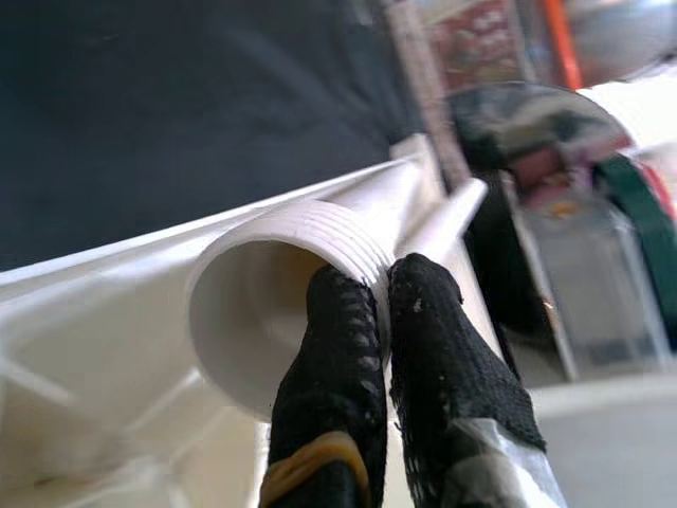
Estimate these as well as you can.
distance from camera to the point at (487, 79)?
39.7 inches.

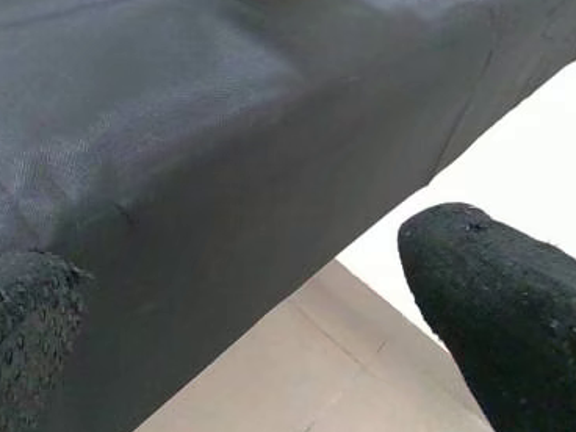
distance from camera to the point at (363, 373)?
40.5 inches.

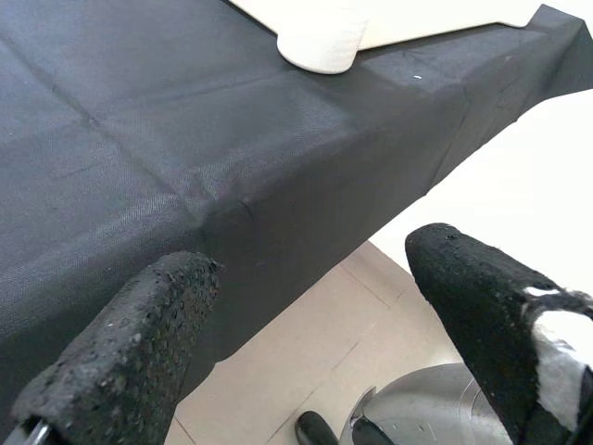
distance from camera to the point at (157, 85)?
8.9 inches.

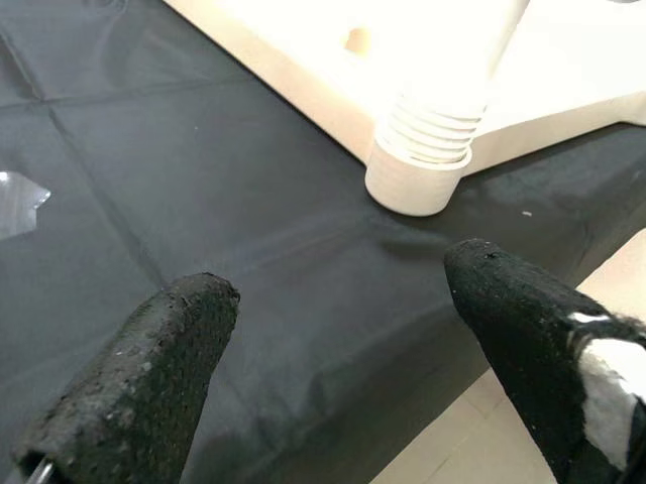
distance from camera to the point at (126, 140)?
10.4 inches.

